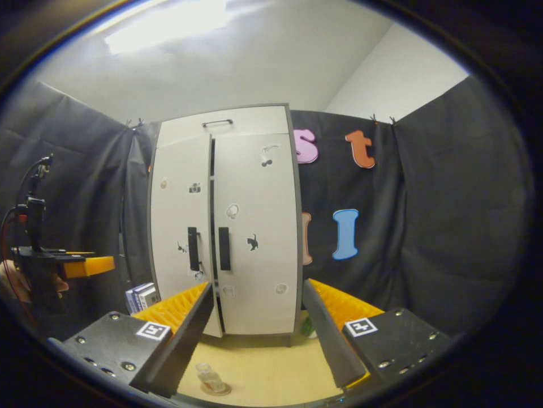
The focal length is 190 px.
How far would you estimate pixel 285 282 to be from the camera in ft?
1.746

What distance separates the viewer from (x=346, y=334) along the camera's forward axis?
0.062 meters

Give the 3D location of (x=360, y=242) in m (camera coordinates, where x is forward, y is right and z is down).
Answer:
(0.967, 0.530, 0.255)

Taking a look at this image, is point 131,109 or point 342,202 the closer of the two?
point 342,202

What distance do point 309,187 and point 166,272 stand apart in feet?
2.714

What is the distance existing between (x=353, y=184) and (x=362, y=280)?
0.676 m

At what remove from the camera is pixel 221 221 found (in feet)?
1.790

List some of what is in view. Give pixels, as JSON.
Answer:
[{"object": "coaster", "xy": [218, 390]}]

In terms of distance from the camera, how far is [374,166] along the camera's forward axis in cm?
102.7

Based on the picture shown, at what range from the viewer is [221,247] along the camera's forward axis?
48.2cm

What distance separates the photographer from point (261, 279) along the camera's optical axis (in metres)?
0.527

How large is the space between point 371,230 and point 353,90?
2012mm

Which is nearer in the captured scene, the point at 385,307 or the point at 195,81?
the point at 385,307

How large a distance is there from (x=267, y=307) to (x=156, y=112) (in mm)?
3138

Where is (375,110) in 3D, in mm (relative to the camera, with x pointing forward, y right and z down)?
(1367, 1056, -1043)

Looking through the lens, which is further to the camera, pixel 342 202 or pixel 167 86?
pixel 167 86

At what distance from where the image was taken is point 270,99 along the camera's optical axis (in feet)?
7.968

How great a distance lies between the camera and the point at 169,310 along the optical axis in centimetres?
8.6
